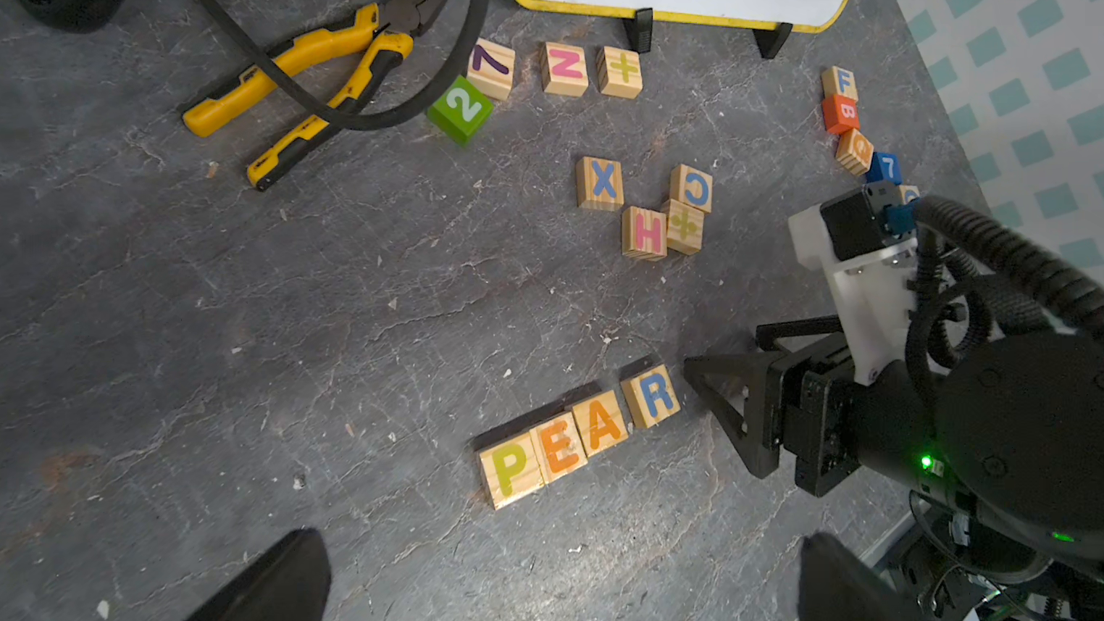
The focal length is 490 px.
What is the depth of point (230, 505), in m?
0.224
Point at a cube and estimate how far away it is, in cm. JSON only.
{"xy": [462, 109], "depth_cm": 30.0}
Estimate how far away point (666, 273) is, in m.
0.351
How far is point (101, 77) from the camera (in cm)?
24.1
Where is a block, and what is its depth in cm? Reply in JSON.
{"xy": [598, 173], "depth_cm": 33.2}
